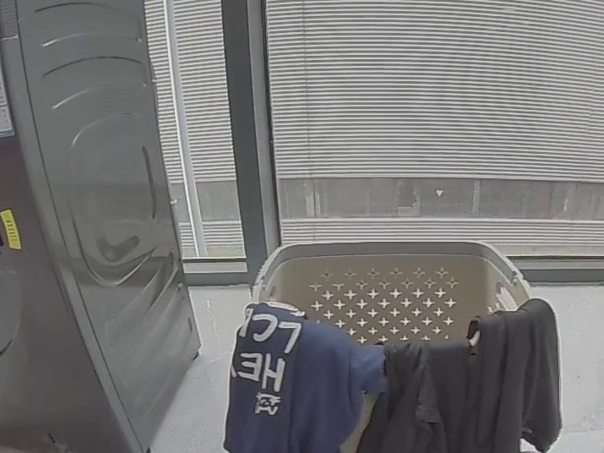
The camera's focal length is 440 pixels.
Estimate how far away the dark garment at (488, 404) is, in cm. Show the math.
Real size ≈ 27.8 cm
Opposite edges: (358, 445), (559, 383)
Size in pixels = √((559 - 358)² + (445 - 383)²) = 210 px
Depth = focal length × real size / size in pixels = 440 × 27.8 / 210 = 58.2 cm
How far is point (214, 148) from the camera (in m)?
1.208
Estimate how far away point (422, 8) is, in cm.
105.0
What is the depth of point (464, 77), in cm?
113.9
